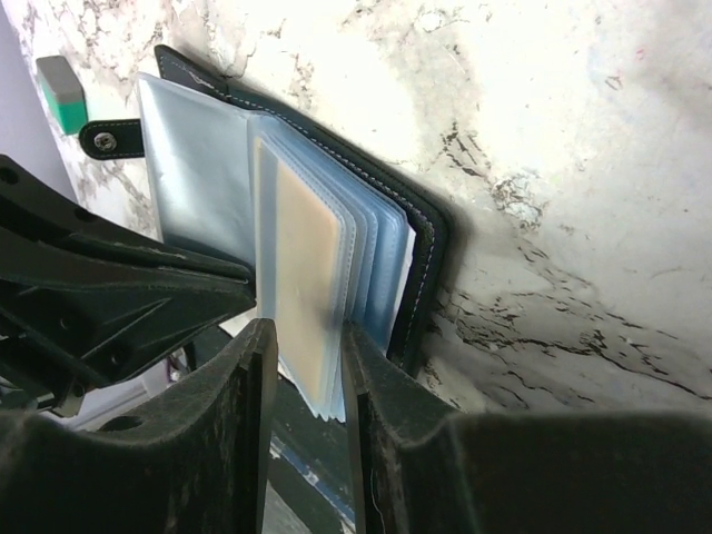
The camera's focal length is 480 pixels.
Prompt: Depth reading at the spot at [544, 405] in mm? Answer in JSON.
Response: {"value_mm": 119}

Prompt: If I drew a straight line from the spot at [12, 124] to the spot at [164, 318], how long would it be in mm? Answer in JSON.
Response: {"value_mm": 534}

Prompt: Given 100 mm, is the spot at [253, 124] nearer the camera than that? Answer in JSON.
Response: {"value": false}

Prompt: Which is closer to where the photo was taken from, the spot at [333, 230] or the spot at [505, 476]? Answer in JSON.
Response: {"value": "spot at [505, 476]"}

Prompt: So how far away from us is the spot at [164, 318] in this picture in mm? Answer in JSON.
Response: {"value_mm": 210}

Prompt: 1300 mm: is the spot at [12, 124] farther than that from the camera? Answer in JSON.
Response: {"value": false}

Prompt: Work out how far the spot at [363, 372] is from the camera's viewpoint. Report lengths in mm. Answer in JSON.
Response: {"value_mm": 100}

